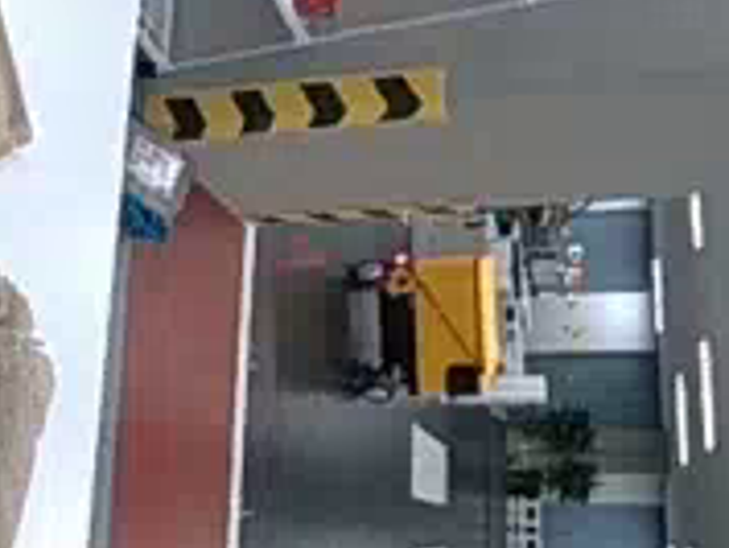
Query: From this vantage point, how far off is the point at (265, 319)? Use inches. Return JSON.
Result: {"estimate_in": 134.5}
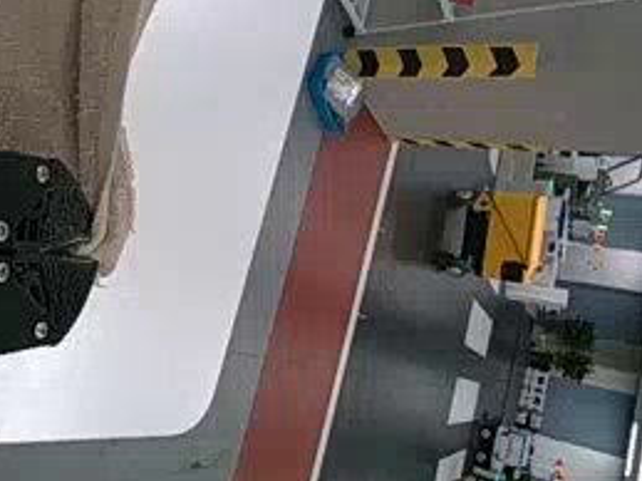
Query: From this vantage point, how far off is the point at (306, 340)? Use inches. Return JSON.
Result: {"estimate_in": 101.3}
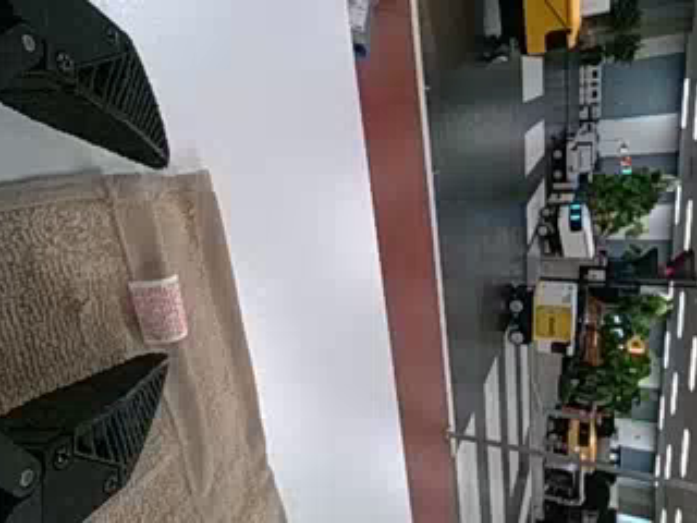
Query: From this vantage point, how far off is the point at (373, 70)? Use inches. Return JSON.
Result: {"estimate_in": 88.1}
